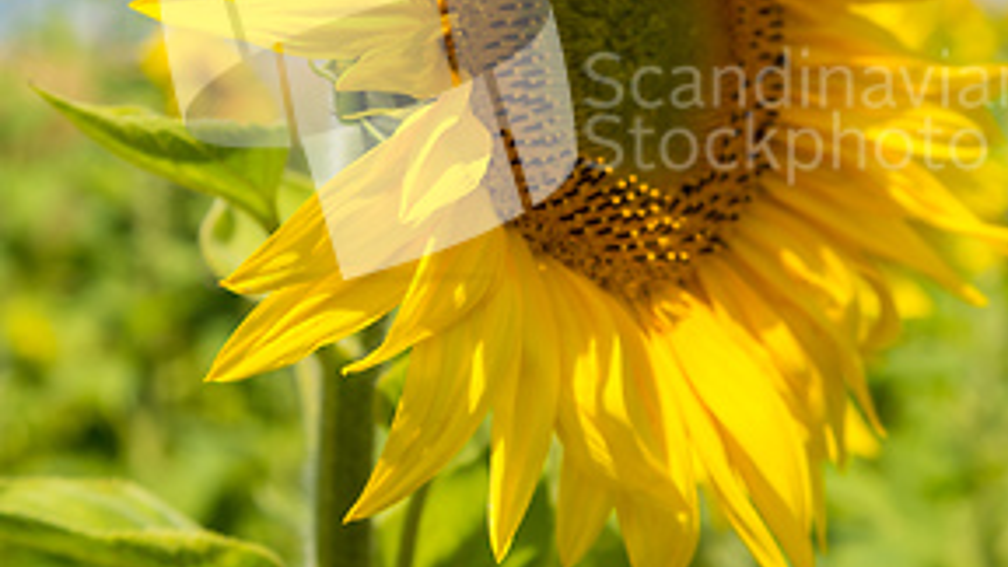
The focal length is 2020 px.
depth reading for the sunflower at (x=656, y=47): 15.5 inches.
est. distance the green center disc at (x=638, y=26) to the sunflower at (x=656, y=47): 0.3 inches.
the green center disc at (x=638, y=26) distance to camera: 15.3 inches.
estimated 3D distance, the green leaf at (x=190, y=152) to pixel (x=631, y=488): 3.5 inches.
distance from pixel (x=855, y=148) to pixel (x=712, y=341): 2.1 inches.
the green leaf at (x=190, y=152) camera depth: 12.4 inches.
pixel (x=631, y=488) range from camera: 12.8 inches.
